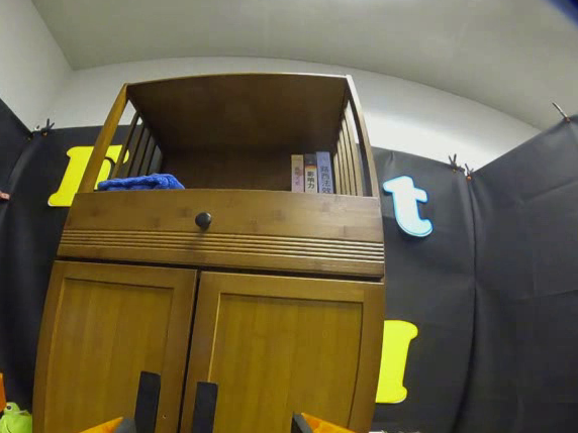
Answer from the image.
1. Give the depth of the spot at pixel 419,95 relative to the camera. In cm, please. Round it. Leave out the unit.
220
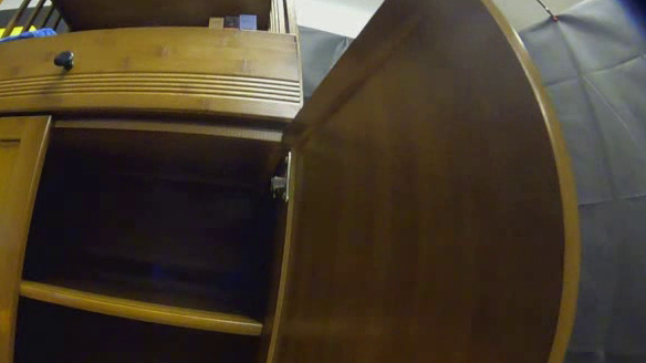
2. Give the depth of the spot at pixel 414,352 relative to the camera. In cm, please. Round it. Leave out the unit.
12
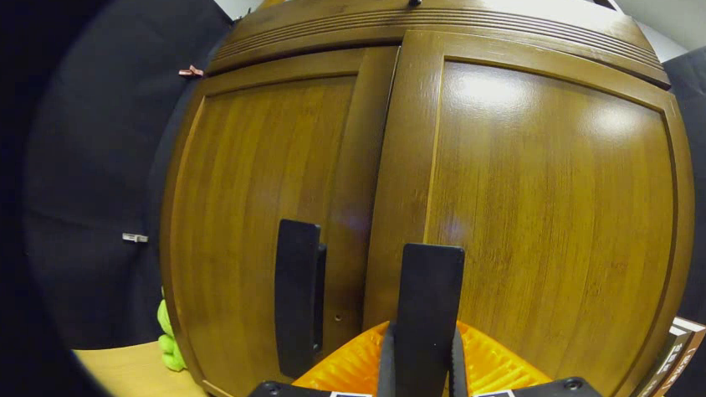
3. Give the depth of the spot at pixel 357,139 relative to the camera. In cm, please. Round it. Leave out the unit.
20
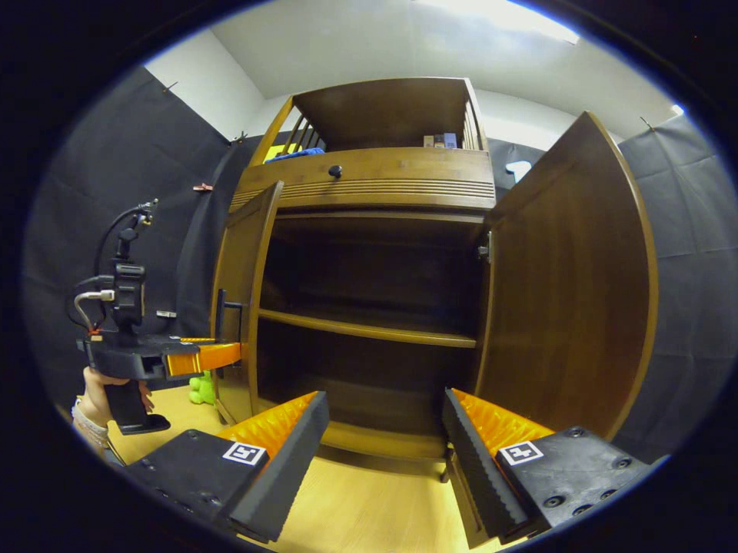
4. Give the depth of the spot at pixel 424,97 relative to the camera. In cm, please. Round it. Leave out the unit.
60
